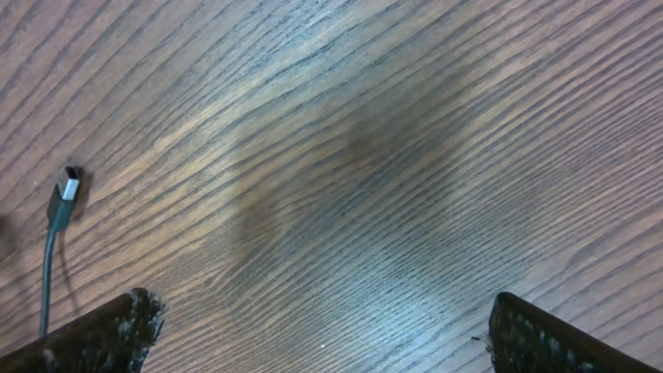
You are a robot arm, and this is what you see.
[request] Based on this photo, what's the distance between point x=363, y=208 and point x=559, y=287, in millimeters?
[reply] I'd say 112 mm.
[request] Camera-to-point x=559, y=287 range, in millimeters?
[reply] Roughly 174 mm from the viewpoint.
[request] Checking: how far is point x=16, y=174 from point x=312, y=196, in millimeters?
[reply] Around 157 mm, point to point.
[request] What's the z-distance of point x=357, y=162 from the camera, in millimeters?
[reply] Somewhere near 164 mm.
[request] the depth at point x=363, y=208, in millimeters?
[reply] It's about 170 mm away.
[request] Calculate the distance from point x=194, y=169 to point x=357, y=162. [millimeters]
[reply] It comes to 82 mm.
